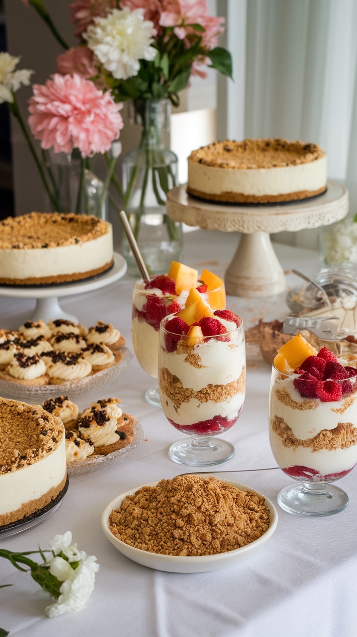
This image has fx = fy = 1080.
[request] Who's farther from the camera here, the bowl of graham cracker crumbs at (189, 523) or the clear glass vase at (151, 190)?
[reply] clear glass vase
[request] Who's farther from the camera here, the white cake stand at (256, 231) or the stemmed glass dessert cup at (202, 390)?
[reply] white cake stand
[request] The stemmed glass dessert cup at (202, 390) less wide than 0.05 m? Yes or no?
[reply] No
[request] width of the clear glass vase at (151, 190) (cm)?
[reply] 9.3
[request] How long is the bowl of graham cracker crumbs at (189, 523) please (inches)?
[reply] 7.0
